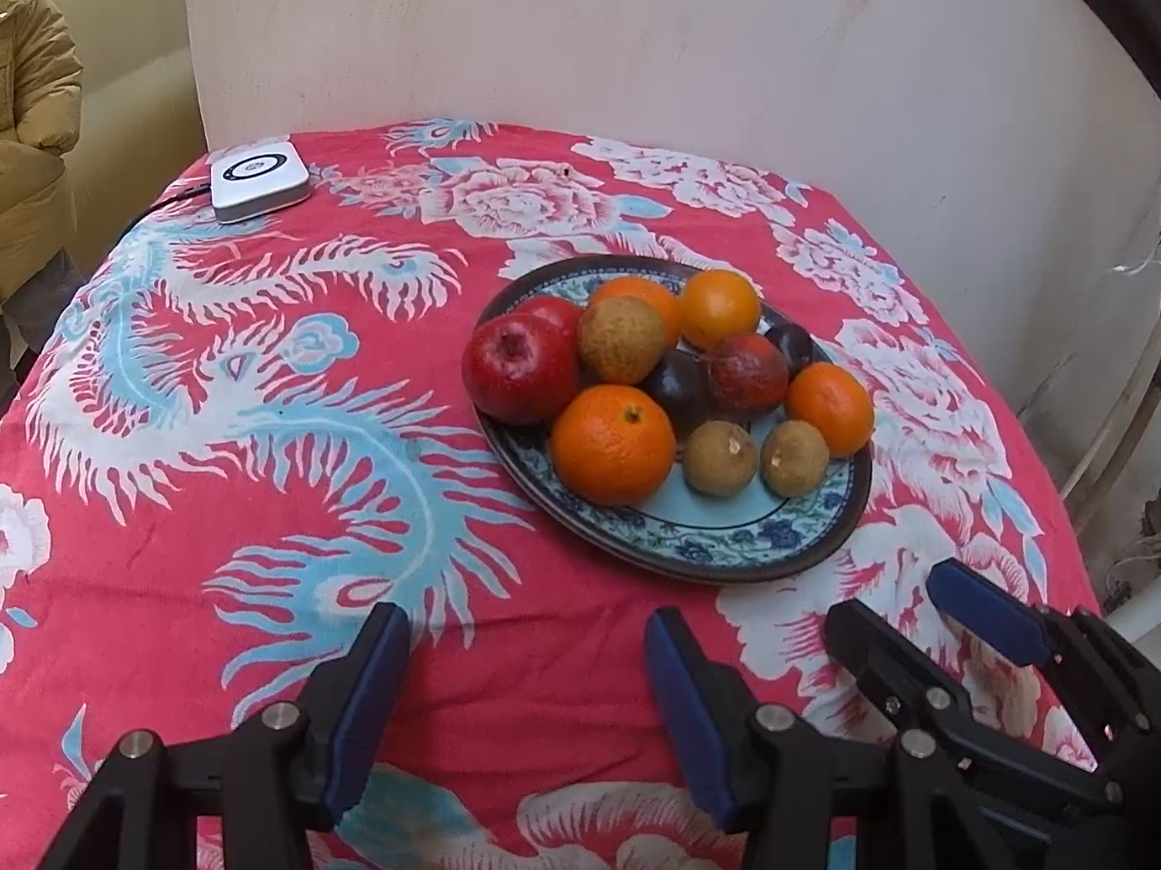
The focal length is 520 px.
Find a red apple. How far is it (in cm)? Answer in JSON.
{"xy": [520, 366], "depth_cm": 12.8}
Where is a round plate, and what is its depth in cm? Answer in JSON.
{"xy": [722, 535], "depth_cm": 14.5}
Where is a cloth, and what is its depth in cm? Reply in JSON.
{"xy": [209, 429], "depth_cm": 15.3}
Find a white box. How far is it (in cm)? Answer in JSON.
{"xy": [260, 177], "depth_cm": 23.6}
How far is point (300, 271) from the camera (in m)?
0.21
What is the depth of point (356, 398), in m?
0.17
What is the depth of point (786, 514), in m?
0.15
